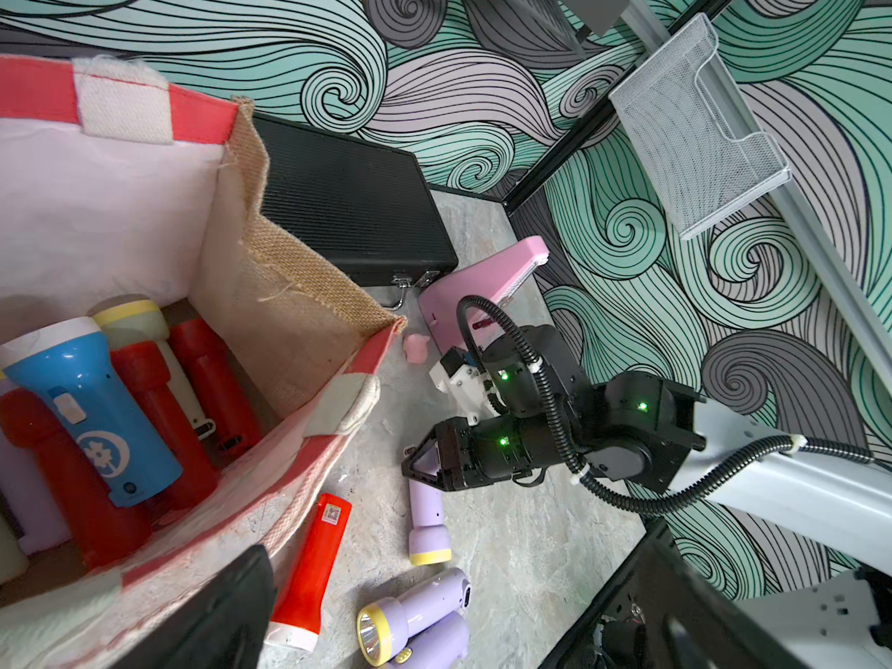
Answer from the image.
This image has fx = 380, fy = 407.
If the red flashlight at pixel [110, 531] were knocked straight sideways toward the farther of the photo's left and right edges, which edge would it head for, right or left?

right

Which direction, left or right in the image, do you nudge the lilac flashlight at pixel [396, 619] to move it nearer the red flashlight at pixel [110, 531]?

left

